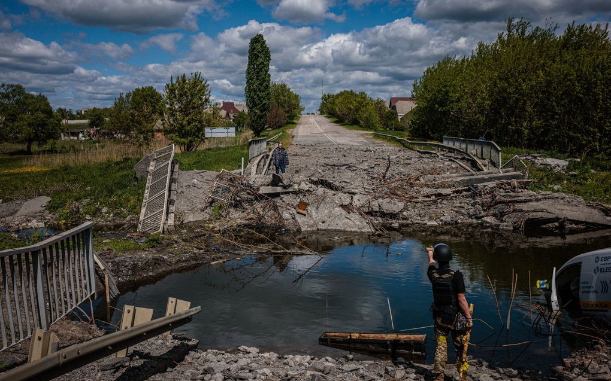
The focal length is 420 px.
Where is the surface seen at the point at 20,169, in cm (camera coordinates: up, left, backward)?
(148, 2021, -2995)

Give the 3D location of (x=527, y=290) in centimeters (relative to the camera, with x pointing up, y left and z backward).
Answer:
(-232, -515, -982)

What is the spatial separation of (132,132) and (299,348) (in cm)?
3108

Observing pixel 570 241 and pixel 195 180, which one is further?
pixel 195 180

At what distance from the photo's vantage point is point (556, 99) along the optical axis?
82.7 ft

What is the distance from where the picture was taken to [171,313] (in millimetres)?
6258

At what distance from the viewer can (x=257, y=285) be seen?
10.5 m

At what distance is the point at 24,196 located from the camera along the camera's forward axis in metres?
19.7

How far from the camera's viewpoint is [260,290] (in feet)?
33.2

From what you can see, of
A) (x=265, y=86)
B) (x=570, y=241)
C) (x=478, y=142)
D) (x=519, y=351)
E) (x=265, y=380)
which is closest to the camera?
(x=265, y=380)

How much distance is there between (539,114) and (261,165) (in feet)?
58.9

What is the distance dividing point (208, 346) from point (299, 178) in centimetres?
1216

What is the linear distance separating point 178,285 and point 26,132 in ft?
167

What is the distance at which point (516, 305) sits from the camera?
347 inches

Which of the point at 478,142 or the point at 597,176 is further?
the point at 478,142

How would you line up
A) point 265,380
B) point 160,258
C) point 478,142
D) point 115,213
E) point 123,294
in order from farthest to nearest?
point 478,142
point 115,213
point 160,258
point 123,294
point 265,380

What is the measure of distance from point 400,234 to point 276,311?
7823 mm

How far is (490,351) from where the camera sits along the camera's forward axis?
7043mm

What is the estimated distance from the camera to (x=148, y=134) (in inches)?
1318

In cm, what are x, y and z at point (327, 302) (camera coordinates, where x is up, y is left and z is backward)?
(-246, -49, -925)

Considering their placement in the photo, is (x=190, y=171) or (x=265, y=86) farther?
(x=265, y=86)

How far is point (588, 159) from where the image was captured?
72.7 ft

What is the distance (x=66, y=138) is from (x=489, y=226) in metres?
77.4
